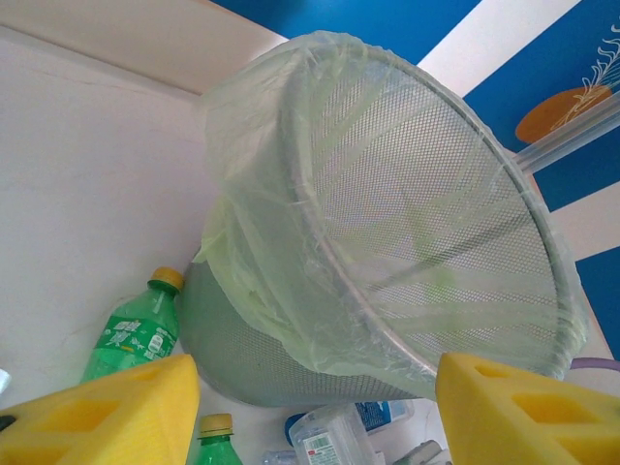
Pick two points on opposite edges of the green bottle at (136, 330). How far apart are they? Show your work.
Physical span ≈ 6.0 cm
Edges: (111, 317), (172, 349)
Span in pixels = √((172 − 111)² + (349 − 317)²) = 69 px
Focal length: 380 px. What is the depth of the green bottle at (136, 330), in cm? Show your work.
Depth = focal length × physical span / span in pixels = 380 × 6.0 / 69 = 33.0 cm
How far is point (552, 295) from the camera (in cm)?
29.4
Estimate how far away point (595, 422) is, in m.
0.06
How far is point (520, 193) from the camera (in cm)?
34.0
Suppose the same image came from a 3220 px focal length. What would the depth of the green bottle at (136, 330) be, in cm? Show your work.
Depth = focal length × physical span / span in pixels = 3220 × 6.0 / 69 = 280.0 cm
